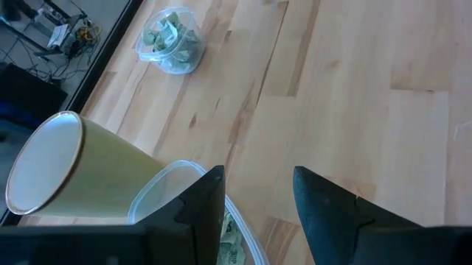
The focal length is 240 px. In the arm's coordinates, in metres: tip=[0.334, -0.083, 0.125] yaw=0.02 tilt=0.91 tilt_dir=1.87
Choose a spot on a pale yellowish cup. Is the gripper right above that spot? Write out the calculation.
Pale yellowish cup: at (63, 177)
Where the gripper would land: (297, 220)
Gap right in the picture ~ -0.162 m
Gap up in the picture ~ 0.025 m
Picture right, in the arm's axes = (cos(yaw), sin(yaw)) = (cos(0.02), sin(0.02)) = (1.000, 0.020)
Picture up, in the arm's axes = (-sin(yaw), cos(yaw)) = (-0.020, 1.000)
Move = gap right * picture right + gap up * picture up = -0.162 * (1.000, 0.020) + 0.025 * (-0.020, 1.000) = (-0.163, 0.022) m
Target = tip + move = (0.334, -0.083) + (-0.163, 0.022) = (0.171, -0.061) m
Length of the move = sqrt((-0.163)**2 + 0.022**2) = 0.164 m
Lined up (within 0.02 m)? 0.164 >= 0.02, so no
